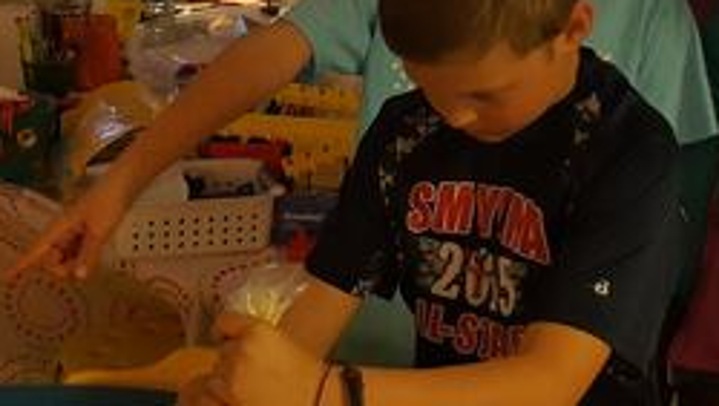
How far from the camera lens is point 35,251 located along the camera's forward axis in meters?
1.37

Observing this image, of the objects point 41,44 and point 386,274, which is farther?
point 41,44

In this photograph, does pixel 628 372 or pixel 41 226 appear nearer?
pixel 628 372

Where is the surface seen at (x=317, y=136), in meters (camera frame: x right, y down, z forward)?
(-0.08, -0.13, 2.38)

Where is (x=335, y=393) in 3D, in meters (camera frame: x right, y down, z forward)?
(-0.02, 0.15, 0.98)

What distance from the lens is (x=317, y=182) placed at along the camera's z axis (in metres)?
2.39

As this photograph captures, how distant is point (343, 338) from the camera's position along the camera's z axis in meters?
1.58

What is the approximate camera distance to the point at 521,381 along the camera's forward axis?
108cm

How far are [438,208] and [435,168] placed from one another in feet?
0.15

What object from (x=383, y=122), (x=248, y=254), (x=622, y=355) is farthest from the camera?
(x=248, y=254)

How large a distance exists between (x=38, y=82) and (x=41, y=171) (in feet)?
1.17

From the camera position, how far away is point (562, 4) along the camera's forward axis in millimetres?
1100

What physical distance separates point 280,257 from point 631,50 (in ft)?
2.98

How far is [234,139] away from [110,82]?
47cm

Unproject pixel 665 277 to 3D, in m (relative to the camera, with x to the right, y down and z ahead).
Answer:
(0.31, 0.07, 1.20)

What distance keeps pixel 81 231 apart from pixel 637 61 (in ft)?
2.38

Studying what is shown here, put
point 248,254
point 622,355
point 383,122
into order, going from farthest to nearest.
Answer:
point 248,254, point 383,122, point 622,355

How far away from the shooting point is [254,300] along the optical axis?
3.26ft

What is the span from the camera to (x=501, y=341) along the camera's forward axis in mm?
1296

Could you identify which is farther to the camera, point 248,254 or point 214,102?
point 248,254

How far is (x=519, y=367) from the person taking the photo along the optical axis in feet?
3.58

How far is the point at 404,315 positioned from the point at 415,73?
0.54m

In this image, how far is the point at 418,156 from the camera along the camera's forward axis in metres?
1.33
